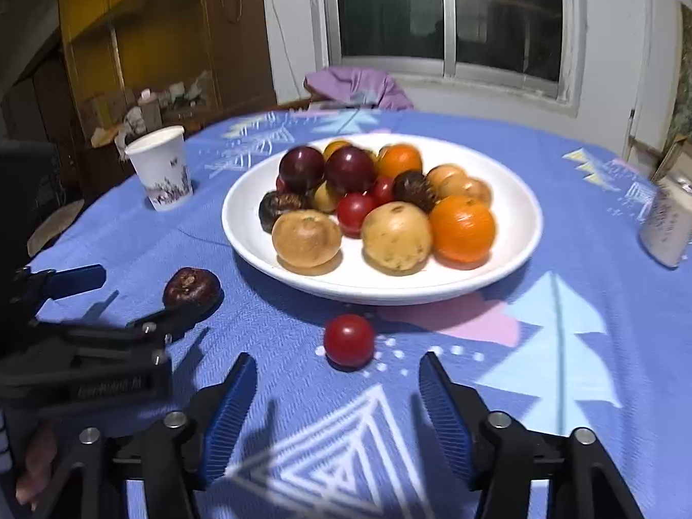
is the small red tomato over 6 centimetres wide
No
Give the depth of the small red tomato relative to the camera.
15.1 centimetres
I'd like to know which is nearer the camera: the white oval plate or the dark brown-red fruit.
The dark brown-red fruit
Distance of the paper cup from the lens?
28.3 centimetres
